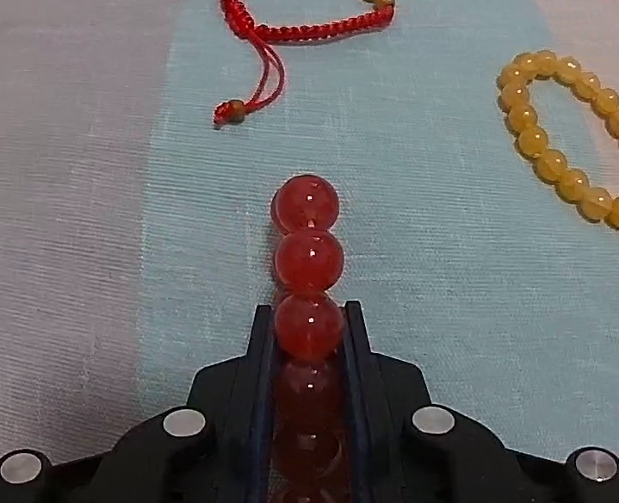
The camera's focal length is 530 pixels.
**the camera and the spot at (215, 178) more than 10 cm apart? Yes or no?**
Yes

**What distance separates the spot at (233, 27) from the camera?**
17.1 cm

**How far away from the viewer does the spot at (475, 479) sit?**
6.6 cm

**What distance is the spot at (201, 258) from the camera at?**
13.7 cm

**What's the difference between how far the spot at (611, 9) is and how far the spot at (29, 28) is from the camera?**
3.4 cm

